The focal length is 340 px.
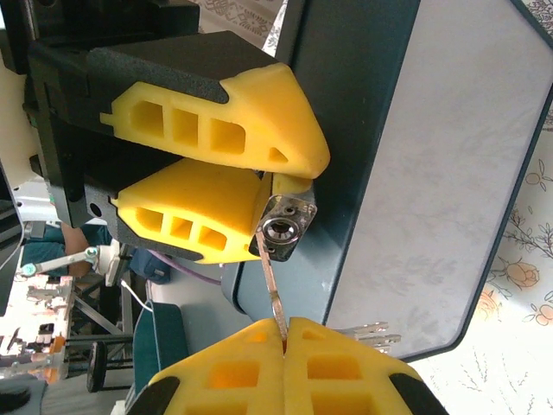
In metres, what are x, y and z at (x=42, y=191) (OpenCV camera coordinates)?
(-0.263, -0.018, 0.372)

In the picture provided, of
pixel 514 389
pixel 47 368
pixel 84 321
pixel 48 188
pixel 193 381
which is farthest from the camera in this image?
pixel 84 321

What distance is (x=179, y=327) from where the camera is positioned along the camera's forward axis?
69.2 centimetres

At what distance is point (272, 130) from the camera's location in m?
0.094

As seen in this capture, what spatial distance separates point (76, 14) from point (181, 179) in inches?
2.38

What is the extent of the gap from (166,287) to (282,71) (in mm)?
833

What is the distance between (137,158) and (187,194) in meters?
0.028

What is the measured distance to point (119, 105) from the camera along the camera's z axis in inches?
3.74

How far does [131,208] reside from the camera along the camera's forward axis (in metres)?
0.118

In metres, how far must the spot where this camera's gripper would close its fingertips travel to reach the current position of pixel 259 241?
0.030

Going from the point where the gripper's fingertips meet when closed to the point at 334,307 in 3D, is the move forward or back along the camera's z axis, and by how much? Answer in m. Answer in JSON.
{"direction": "forward", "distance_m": 0.037}

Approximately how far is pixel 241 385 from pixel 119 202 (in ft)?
0.257

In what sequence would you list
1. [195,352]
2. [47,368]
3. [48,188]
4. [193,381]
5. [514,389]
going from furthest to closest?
[47,368] → [195,352] → [514,389] → [48,188] → [193,381]

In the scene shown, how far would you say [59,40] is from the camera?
0.101 metres

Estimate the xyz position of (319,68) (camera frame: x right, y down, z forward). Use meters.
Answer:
(0.017, -0.057, 0.138)

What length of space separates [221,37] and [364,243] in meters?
0.091

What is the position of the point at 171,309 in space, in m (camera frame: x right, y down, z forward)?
(-0.229, 0.216, 0.715)

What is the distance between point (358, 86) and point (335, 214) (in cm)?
4.7

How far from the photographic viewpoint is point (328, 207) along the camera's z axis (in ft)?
0.424

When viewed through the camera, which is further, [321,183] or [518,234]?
[518,234]

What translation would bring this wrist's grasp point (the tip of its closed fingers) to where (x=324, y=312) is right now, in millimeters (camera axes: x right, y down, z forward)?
(16, 5, 36)

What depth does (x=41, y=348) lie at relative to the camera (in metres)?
3.114

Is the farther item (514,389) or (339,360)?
(514,389)

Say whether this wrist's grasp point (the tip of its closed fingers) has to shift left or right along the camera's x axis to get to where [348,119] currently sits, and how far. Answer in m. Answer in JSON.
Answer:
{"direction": "right", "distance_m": 0.024}

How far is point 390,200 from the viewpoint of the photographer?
5.01 inches

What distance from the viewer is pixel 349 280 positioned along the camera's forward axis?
0.129m

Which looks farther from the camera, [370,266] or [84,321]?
[84,321]
